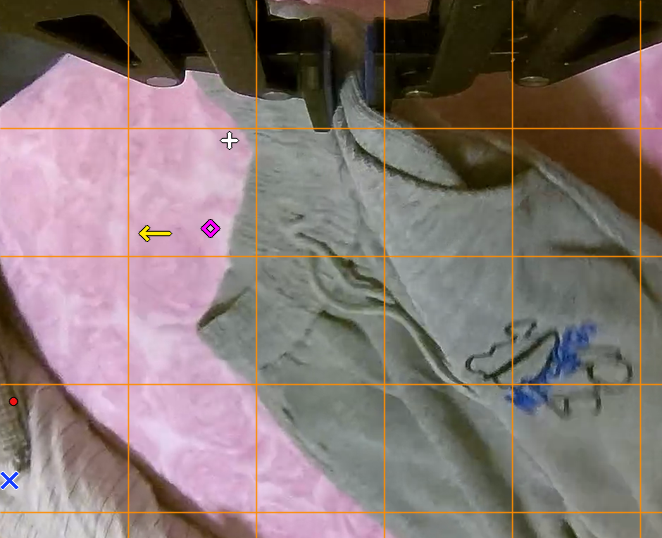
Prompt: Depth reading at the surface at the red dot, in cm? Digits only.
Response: 52.2

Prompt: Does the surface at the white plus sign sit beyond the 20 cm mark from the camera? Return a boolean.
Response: True

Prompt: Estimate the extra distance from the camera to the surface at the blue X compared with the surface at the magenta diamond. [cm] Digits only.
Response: 20.7

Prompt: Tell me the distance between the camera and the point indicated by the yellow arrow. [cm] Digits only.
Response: 37.8

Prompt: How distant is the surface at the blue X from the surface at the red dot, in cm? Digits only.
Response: 12.6

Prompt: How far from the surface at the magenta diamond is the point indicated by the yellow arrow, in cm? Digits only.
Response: 7.6

